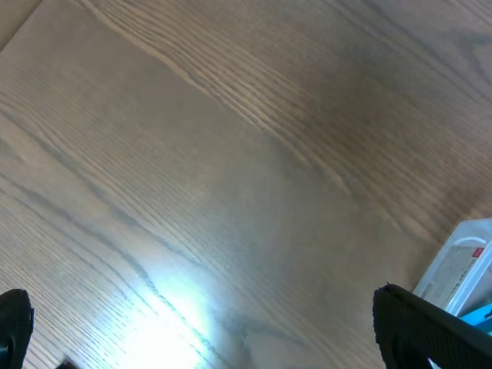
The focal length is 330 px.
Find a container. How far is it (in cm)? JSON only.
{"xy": [484, 265], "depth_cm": 30.5}
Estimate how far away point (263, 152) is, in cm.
43.4
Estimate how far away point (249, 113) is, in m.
0.442
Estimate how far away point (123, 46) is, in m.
0.468
